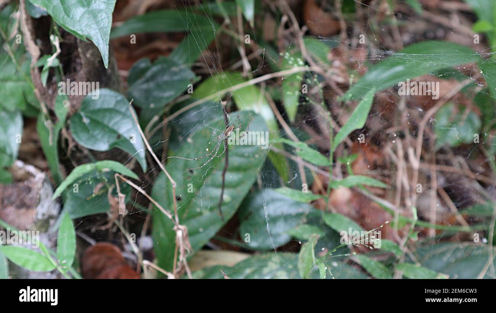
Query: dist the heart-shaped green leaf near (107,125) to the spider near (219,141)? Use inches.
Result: Around 3.0 inches.
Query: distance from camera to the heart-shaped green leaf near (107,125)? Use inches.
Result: Around 13.5 inches.
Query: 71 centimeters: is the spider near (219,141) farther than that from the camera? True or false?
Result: False.
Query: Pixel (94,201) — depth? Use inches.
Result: Around 13.2 inches.
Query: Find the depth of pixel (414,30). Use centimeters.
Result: Around 49.4 centimeters.
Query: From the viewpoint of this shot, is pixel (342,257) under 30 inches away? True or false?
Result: True.
